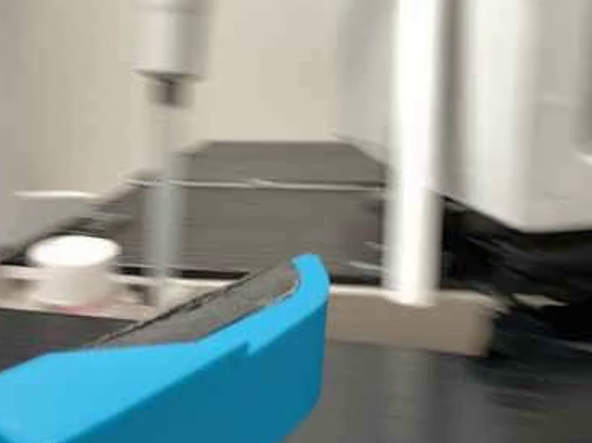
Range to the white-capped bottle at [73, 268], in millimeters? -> 404 mm
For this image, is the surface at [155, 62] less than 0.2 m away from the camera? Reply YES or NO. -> NO
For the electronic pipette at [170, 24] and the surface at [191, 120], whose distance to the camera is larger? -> the surface at [191, 120]
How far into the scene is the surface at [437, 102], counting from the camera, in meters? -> 0.388 m
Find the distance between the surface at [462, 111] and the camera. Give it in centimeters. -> 39.8 cm
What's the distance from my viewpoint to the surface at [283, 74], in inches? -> 41.2 in
